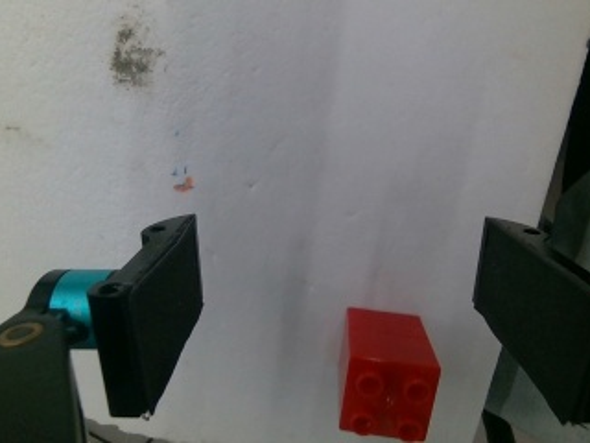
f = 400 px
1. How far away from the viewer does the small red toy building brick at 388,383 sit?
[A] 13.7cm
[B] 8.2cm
A
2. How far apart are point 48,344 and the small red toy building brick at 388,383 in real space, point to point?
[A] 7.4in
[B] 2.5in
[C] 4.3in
C
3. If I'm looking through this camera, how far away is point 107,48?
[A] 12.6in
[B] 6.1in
B
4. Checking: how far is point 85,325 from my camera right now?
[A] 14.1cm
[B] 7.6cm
B
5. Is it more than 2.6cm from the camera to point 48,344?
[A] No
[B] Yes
B
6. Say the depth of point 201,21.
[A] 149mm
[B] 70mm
A
